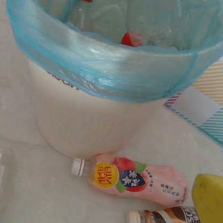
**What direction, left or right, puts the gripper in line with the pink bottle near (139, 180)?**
right

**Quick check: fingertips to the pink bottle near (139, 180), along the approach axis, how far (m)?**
about 0.207 m

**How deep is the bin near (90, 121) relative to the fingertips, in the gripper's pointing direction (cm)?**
about 18.8 cm

